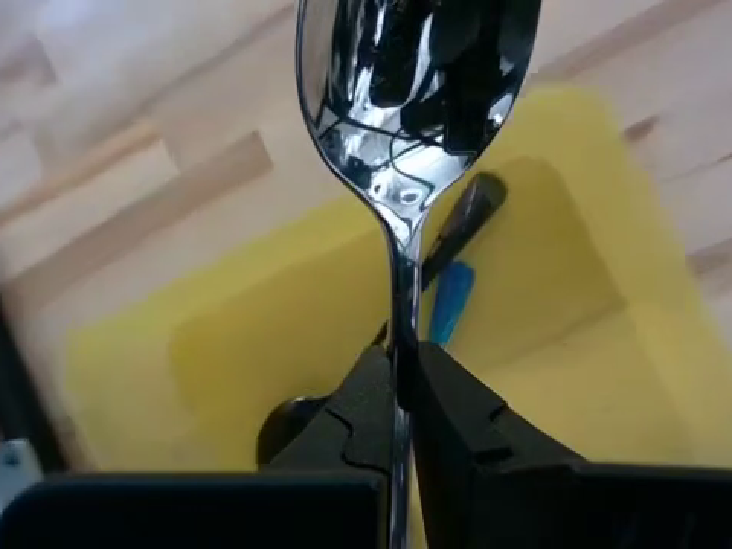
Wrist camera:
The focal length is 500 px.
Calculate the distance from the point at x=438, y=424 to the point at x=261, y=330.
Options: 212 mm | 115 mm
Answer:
212 mm
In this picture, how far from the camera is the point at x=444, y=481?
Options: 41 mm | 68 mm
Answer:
68 mm
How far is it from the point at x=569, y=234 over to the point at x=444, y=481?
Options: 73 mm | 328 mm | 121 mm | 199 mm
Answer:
199 mm
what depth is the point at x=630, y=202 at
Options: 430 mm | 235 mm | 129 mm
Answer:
235 mm
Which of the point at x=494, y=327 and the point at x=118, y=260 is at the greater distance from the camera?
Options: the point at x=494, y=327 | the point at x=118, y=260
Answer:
the point at x=118, y=260
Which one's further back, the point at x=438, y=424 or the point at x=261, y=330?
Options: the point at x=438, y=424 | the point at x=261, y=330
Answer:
the point at x=261, y=330
